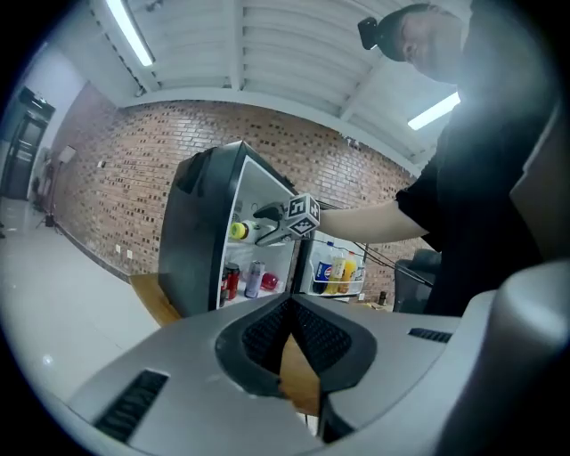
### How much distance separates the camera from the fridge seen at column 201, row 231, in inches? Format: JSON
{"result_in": 10.4}

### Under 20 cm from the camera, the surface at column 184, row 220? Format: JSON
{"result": false}

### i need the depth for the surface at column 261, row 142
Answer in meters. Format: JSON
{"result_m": 1.362}

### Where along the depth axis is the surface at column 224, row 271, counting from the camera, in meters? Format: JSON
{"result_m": 0.373}

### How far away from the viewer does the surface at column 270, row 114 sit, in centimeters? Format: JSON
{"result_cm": 138.0}

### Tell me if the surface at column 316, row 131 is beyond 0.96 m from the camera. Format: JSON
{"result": true}

